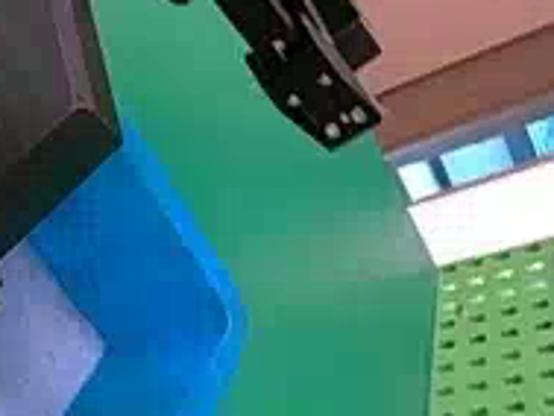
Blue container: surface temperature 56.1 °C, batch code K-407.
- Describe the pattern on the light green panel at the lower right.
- It has rows of small, dark, regularly spaced marks that look like holes or pegs.
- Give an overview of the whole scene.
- A green surface fills the middle of the view, with a bright blue bin-like object at the left and a black jointed mechanical part reaching in from the top. On the right are a light green panel with rows of marks, a white strip and a brownish area. The picture is slightly blurry.
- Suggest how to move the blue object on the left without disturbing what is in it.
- Keep it level and lift it slowly.
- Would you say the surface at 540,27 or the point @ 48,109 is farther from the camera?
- the surface at 540,27
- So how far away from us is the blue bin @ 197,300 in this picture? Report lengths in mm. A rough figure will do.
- 369 mm
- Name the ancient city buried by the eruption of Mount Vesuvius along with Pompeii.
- Herculaneum
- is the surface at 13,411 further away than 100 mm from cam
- yes
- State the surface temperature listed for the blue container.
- 56.1 °C
